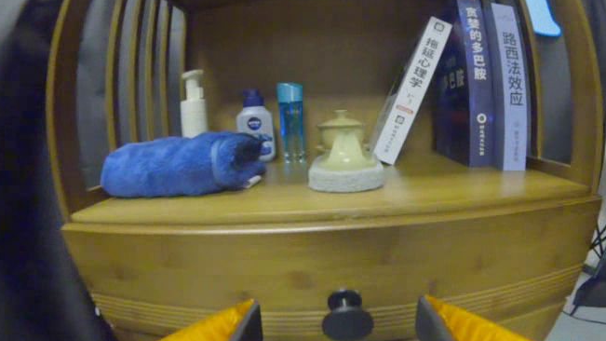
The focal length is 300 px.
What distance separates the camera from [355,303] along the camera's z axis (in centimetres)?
20.3

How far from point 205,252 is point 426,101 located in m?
0.480

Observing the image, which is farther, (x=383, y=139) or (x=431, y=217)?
(x=383, y=139)

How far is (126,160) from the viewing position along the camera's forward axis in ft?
0.949

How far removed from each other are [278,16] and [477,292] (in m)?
0.600

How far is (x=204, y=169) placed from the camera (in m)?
0.284

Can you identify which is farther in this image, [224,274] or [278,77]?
[278,77]

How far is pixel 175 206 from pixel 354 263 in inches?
6.63

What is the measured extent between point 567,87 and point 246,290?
0.901 m

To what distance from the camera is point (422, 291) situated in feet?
0.704

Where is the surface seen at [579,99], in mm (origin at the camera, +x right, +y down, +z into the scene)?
(277, -93, 207)

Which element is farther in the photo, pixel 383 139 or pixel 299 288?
pixel 383 139

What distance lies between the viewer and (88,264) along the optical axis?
223 millimetres

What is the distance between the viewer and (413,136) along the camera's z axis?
0.536 metres

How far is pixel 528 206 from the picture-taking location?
0.664ft

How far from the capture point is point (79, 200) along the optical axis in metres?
0.256

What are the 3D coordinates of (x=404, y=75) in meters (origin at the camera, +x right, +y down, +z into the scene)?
(0.139, -0.157, 0.395)

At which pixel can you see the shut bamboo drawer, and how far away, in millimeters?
[202, 265], 219 millimeters
